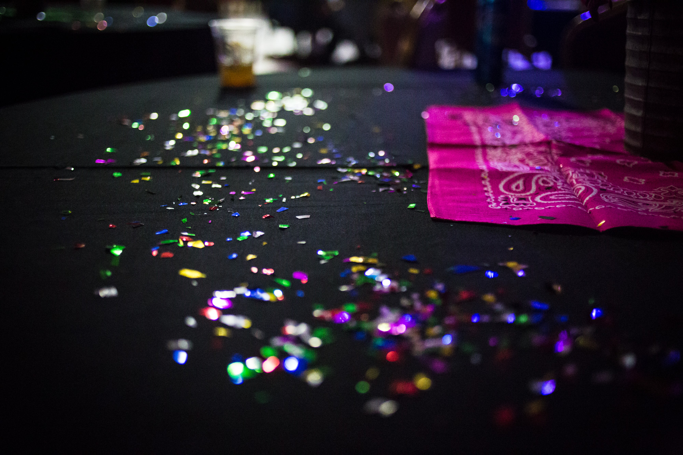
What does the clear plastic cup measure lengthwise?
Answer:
Judging from the image, the clear plastic cup is about 3.9 inches long.
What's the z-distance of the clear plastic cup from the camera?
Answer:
From the viewpoint of this photo, the clear plastic cup is 42.3 inches away.
